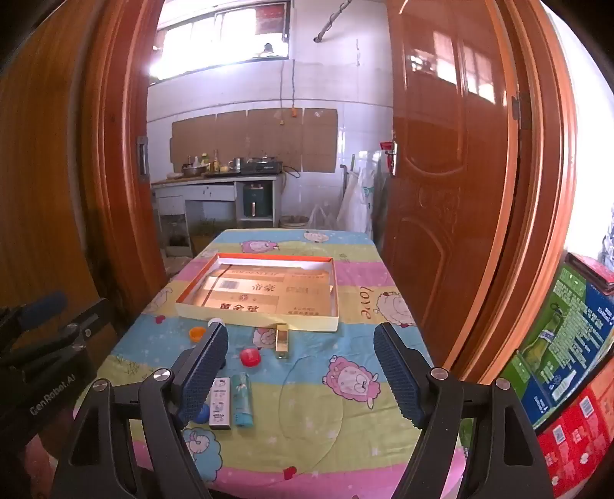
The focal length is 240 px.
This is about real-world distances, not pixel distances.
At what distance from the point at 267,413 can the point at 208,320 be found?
0.700 ft

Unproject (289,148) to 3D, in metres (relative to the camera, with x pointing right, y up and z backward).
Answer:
(-0.130, 1.117, -2.134)

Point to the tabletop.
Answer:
[384,384]

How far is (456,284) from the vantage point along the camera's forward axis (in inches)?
24.15

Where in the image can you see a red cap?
[250,356]

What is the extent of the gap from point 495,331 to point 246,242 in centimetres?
79.6

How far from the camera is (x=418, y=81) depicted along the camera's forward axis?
2.240 feet

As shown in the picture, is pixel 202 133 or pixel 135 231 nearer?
pixel 135 231

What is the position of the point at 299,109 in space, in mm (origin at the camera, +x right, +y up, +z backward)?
(-28, 1498, -1964)

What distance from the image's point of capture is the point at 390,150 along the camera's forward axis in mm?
1069

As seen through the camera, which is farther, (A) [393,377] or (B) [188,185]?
(B) [188,185]

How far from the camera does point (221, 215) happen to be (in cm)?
220.6

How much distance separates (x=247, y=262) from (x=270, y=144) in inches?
76.14

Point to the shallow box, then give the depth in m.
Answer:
(257, 321), 0.387 m

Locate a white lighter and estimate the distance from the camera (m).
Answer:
(220, 403), 0.245 m

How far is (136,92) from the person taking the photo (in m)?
0.288

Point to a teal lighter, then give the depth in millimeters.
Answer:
[243, 400], 252 millimeters

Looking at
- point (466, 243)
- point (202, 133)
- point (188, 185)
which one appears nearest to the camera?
point (466, 243)

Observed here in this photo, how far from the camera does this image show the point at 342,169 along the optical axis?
7.215 ft

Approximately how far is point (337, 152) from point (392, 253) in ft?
4.632

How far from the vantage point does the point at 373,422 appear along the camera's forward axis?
9.12 inches

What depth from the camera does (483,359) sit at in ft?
1.582
